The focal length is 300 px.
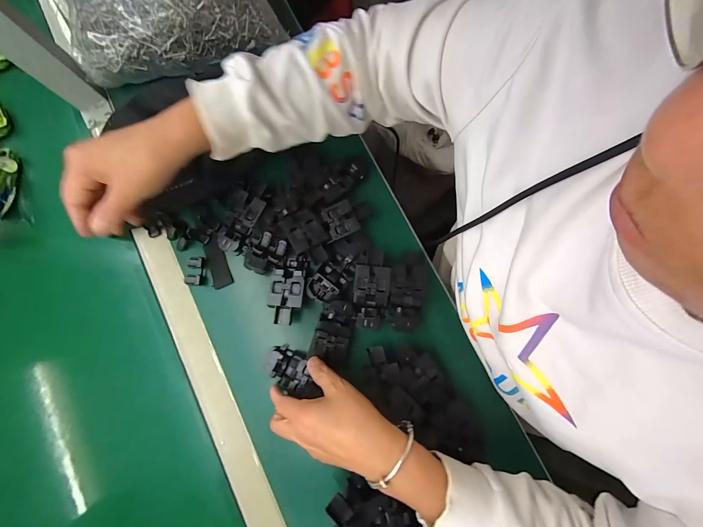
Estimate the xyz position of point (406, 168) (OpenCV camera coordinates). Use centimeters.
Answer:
(18.4, -31.4, 98.5)

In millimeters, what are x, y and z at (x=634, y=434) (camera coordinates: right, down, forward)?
(176, 106, 185)

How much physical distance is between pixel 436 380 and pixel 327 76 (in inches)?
13.52

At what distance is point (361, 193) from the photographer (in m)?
0.41

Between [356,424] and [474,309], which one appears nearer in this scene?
[356,424]

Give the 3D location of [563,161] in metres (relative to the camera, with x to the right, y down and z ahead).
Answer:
(0.138, -0.066, 0.193)

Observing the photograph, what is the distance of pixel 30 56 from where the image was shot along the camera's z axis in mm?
345

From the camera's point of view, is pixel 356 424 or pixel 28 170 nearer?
pixel 356 424

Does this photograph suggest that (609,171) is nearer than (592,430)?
Yes

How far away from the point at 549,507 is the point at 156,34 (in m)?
0.65

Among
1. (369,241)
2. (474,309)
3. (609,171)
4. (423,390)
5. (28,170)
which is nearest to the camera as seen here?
(609,171)

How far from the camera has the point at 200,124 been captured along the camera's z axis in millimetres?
266

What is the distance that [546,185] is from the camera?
207mm

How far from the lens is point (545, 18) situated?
17.9 cm

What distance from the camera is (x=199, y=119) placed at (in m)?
0.27

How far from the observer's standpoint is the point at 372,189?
1.340 ft

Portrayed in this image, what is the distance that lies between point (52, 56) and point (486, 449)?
0.69 metres

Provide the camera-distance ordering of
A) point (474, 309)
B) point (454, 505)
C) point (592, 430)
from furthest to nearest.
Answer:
point (474, 309)
point (454, 505)
point (592, 430)

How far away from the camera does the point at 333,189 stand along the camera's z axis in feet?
1.25

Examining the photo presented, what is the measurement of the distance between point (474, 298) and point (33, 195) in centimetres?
62.3

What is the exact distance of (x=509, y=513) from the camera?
0.776ft

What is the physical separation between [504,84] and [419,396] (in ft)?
1.02

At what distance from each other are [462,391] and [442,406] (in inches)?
1.25
